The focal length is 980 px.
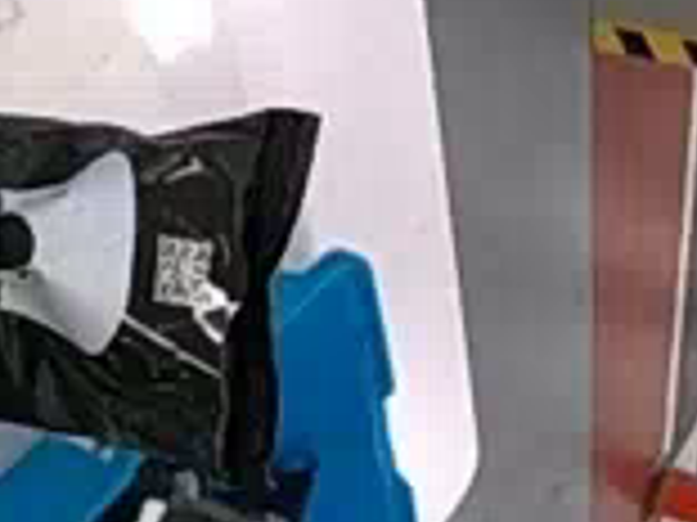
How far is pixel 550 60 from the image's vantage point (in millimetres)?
2558

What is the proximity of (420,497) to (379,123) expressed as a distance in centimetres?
34.3

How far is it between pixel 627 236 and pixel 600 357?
1.548 feet

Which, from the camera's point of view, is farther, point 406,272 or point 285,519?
point 406,272

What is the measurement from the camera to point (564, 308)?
3.21 metres

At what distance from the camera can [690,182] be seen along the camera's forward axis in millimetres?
3868

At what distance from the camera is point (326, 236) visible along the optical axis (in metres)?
0.58

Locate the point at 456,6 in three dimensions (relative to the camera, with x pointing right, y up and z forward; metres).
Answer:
(0.230, 0.549, 2.104)

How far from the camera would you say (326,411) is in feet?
1.87

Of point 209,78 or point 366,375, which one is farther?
point 366,375

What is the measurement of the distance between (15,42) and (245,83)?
136mm

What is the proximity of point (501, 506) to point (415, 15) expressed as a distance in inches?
114.64

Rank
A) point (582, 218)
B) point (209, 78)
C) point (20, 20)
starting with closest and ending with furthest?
1. point (20, 20)
2. point (209, 78)
3. point (582, 218)

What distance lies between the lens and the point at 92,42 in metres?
0.40

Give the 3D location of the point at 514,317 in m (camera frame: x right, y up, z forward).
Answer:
(0.485, -0.165, 2.899)

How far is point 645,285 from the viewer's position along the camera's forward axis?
381.3cm

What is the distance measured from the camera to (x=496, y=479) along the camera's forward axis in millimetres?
3182
